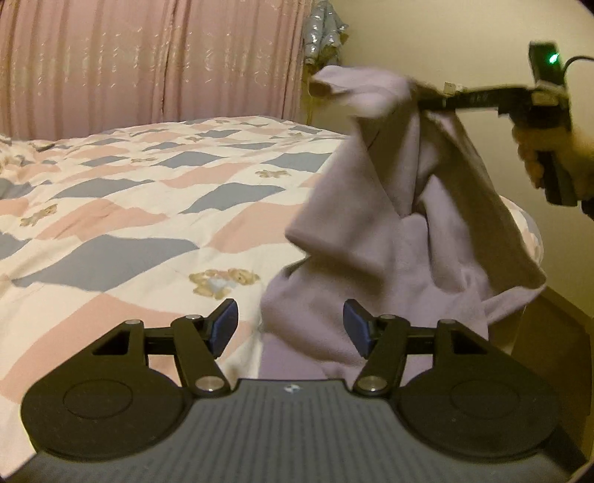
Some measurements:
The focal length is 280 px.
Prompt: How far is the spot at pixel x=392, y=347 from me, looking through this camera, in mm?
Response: Around 75 millimeters.

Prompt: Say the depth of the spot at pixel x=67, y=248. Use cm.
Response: Around 25.3 centimeters.

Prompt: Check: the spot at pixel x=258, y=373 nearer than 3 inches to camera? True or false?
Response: false

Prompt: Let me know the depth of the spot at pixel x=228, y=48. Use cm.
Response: 166.5 centimeters from the camera.

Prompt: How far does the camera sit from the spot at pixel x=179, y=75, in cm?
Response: It's roughly 156.1 centimeters from the lens.

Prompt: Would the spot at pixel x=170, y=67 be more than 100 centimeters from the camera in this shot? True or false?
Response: true

